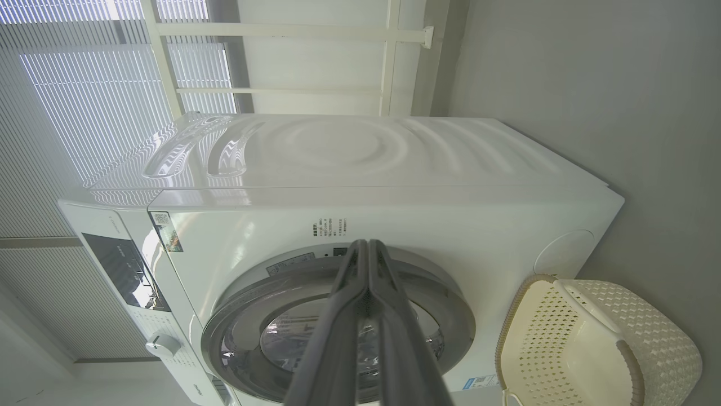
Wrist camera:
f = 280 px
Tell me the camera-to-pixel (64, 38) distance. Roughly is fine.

1.05m

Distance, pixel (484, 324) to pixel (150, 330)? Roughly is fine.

0.64m

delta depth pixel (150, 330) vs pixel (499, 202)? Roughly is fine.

0.09m

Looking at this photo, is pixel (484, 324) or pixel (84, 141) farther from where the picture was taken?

pixel (84, 141)

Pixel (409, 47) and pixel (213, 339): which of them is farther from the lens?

pixel (409, 47)

